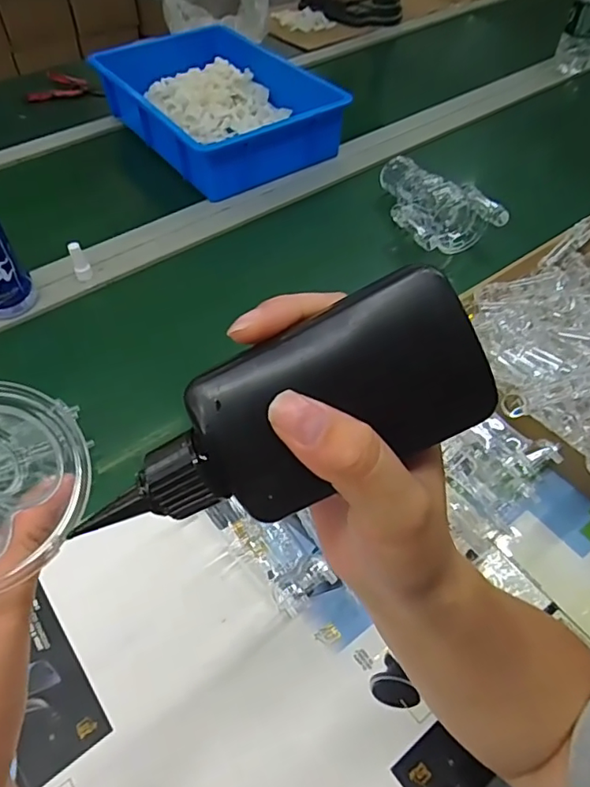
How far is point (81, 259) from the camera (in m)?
0.685
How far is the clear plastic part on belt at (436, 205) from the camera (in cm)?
77.1
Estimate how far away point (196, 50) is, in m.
0.869
